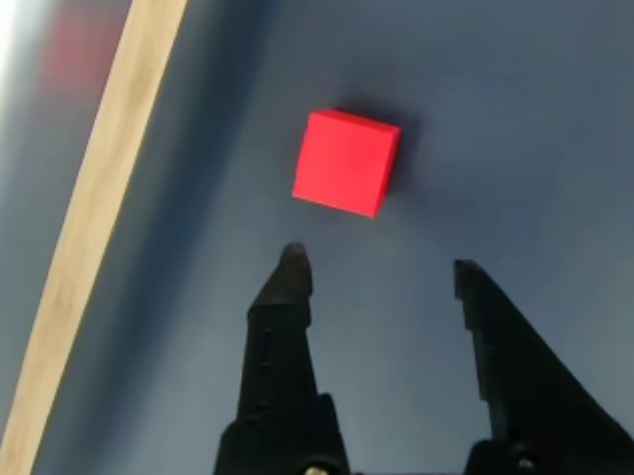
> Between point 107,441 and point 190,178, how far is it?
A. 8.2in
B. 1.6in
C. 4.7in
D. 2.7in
C
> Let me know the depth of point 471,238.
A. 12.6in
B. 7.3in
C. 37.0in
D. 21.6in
B
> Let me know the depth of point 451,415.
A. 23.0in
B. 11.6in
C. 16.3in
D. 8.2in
D
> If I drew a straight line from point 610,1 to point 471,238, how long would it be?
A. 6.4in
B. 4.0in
B
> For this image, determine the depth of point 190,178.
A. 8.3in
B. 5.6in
A
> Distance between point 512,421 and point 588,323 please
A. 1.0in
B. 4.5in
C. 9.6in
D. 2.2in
B
